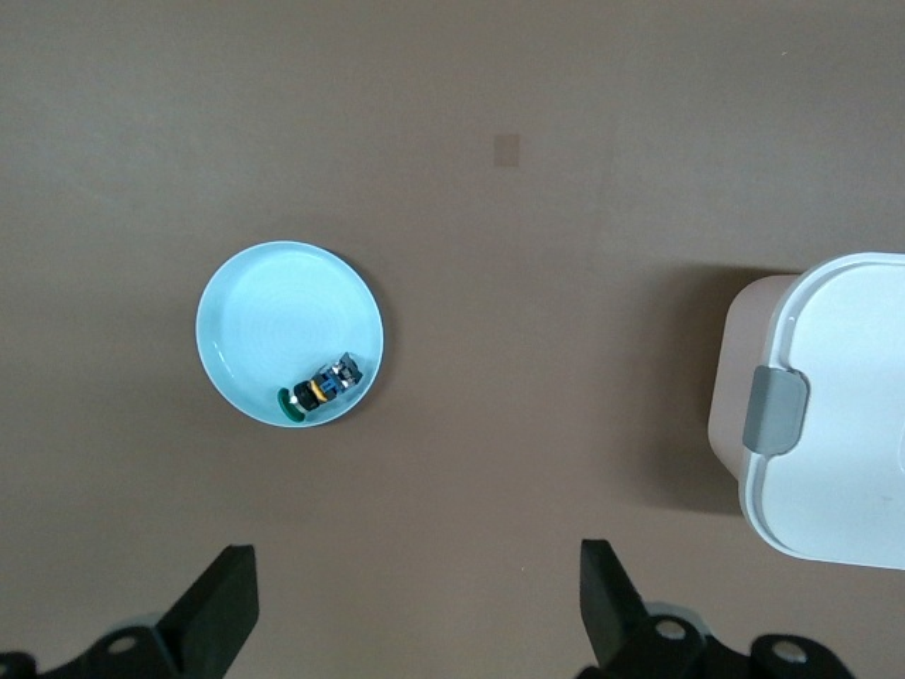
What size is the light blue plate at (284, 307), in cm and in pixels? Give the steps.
Physical span ≈ 18.5 cm
Edges: (197, 334), (382, 334)
Span in the image = 382 - 197 = 185 px
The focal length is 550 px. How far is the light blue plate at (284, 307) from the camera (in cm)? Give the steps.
Depth = focal length × physical span / span in the image = 550 × 18.5 / 185 = 55.0 cm
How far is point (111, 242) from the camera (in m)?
0.54
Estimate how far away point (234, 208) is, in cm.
53.2
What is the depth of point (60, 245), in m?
0.54
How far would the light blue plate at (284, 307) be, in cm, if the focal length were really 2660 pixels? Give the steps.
Depth = focal length × physical span / span in the image = 2660 × 18.5 / 185 = 266.0 cm
